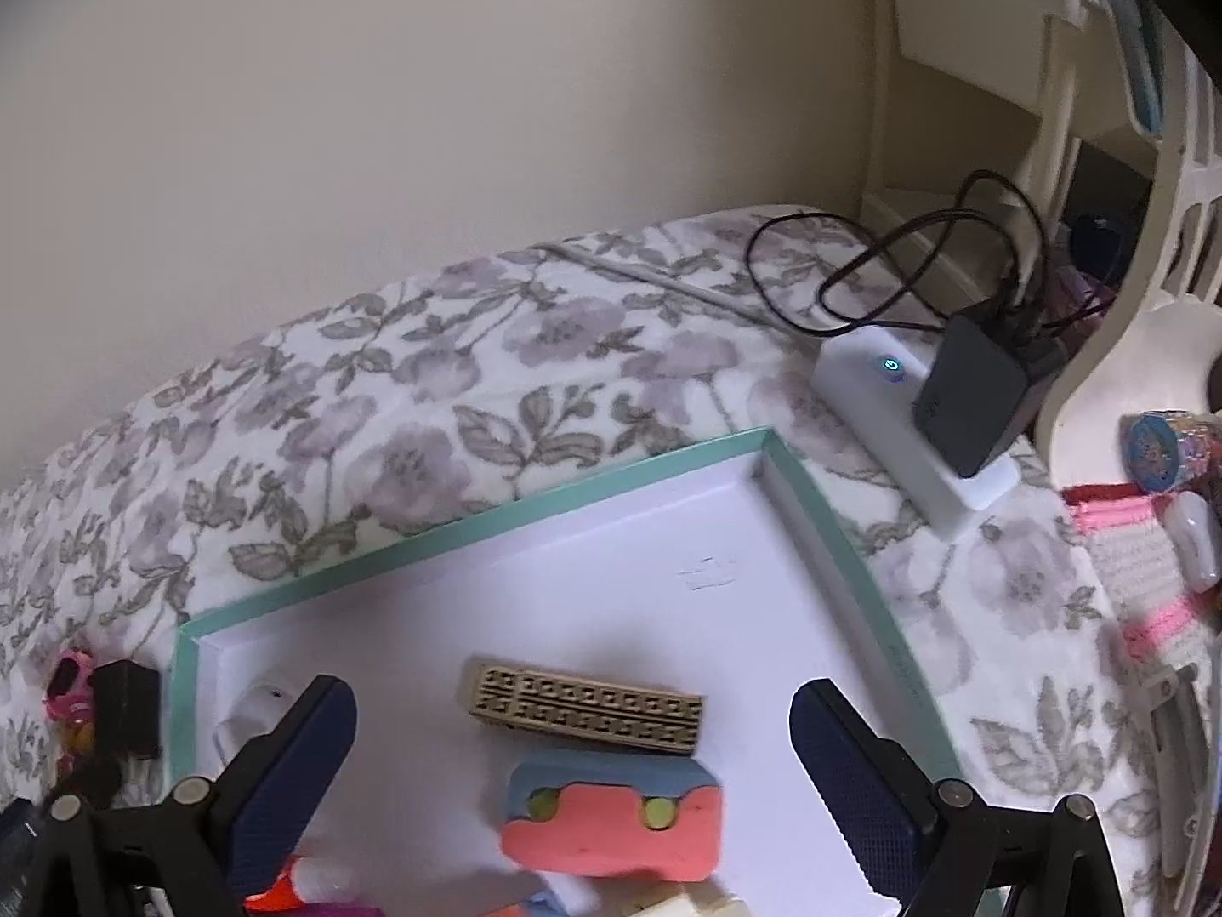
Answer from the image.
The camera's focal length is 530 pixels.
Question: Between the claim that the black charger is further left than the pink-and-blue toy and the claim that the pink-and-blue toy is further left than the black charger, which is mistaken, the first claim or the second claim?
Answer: the first claim

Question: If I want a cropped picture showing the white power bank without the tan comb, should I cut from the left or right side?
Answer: left

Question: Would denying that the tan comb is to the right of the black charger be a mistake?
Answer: no

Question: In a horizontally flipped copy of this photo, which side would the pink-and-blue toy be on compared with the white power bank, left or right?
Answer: right

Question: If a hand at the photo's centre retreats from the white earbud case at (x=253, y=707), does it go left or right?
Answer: right

